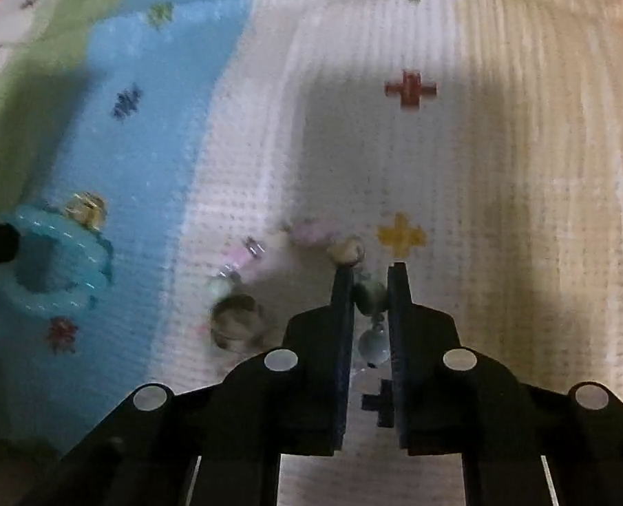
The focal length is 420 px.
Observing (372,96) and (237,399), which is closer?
(237,399)

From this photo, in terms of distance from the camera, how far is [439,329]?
0.305ft

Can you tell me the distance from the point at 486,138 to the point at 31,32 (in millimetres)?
325

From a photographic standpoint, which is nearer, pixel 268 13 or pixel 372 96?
pixel 372 96

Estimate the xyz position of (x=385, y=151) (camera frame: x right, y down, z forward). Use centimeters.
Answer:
(2.6, -3.6, 14.6)

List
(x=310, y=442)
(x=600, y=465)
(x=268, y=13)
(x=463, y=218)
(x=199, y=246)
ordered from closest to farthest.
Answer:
(x=600, y=465) < (x=310, y=442) < (x=463, y=218) < (x=199, y=246) < (x=268, y=13)

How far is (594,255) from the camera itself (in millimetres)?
120

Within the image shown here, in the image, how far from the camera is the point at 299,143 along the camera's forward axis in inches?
6.12

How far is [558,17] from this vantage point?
144mm

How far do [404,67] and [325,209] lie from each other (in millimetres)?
66

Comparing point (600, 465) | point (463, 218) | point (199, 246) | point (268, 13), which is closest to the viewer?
point (600, 465)

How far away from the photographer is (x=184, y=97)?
17.8 centimetres

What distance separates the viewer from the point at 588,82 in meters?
0.134

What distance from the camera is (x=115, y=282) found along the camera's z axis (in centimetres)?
16.2

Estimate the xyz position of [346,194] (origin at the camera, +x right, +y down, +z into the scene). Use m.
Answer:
(0.012, -0.020, 0.145)

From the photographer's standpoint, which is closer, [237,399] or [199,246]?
[237,399]

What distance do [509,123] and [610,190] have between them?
1.81 inches

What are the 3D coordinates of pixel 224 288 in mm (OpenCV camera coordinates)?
(-31, 13, 148)

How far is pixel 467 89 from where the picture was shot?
0.145 meters

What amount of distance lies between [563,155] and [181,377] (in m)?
0.159

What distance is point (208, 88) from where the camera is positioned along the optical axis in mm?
176

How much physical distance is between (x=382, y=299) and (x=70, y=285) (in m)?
0.136

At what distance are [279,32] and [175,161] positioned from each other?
7.5 centimetres
